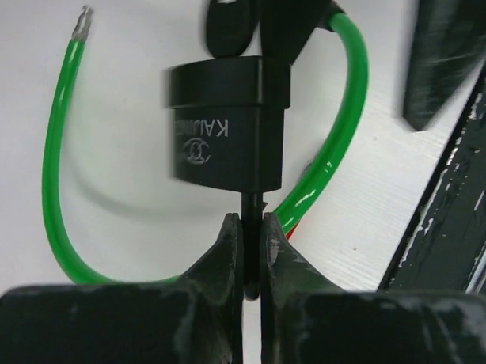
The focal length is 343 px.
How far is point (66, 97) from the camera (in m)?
0.315
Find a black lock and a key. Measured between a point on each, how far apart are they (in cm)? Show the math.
Black lock: pixel (226, 126), depth ~ 12.7 cm
Key: pixel (231, 25), depth ~ 12.8 cm
Offset across the image ~ 3.9 cm
Depth offset = 12.8 - 12.7 = 0.1 cm
Total distance = sqrt(offset across the image**2 + depth offset**2) = sqrt(3.9**2 + 0.1**2) = 3.9 cm
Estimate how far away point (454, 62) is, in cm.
8.4
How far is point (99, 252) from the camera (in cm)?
31.7
